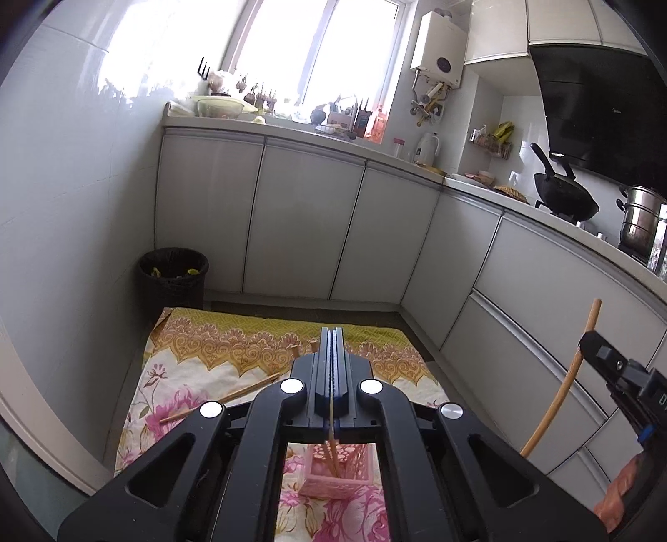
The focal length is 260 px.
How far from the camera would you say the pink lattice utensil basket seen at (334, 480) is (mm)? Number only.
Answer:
211
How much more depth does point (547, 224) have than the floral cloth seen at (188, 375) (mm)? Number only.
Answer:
205
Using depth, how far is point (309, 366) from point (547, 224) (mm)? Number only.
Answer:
841
